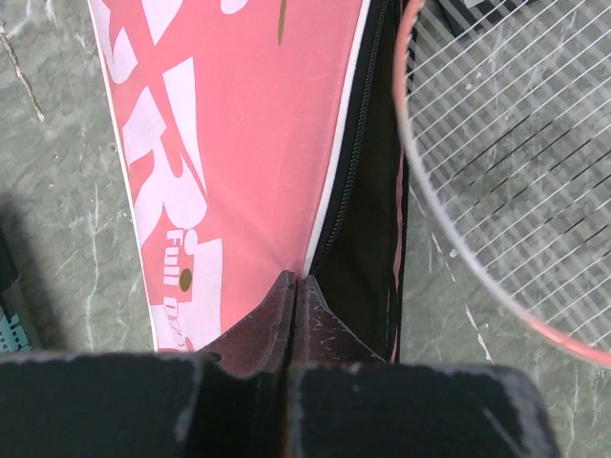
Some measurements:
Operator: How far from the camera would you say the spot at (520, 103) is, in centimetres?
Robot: 29 cm
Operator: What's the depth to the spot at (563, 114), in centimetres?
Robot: 29 cm
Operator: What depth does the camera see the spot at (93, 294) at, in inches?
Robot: 13 in
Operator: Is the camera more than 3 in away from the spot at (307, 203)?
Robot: yes
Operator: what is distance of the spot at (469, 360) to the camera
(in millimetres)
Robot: 310 mm
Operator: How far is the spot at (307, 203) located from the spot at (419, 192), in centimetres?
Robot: 17 cm
